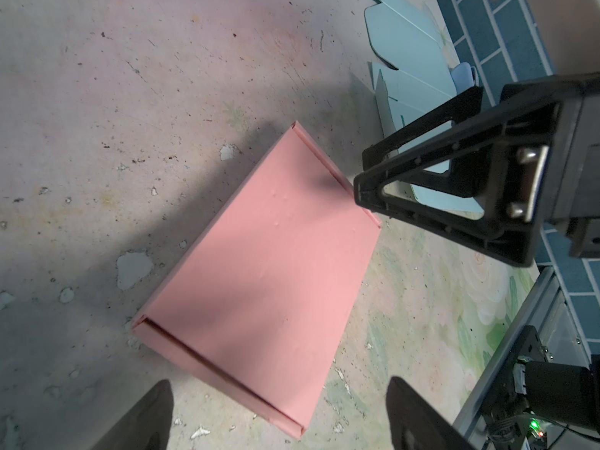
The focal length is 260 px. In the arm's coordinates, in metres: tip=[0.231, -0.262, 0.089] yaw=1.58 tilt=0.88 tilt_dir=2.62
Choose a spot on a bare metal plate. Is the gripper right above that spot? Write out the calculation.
Bare metal plate: at (537, 182)
Going straight down, the gripper lands at: (234, 372)
Offset right in the image ≈ 0.081 m
Offset up in the image ≈ 0.070 m
Image right, in the arm's axes = (cos(yaw), sin(yaw)) = (cos(1.58), sin(1.58)) = (-0.009, 1.000)
Image up, in the arm's axes = (-sin(yaw), cos(yaw)) = (-1.000, -0.009)
Move = offset right × image right + offset up × image up = 0.081 × (-0.009, 1.000) + 0.070 × (-1.000, -0.009) = (-0.071, 0.080) m
Goal = tip + move = (0.231, -0.262) + (-0.071, 0.080) = (0.160, -0.182) m
Length of the move = √((-0.071)² + 0.080²) = 0.107 m
Lined up (within 0.02 m)? 0.107 ≥ 0.02, so no
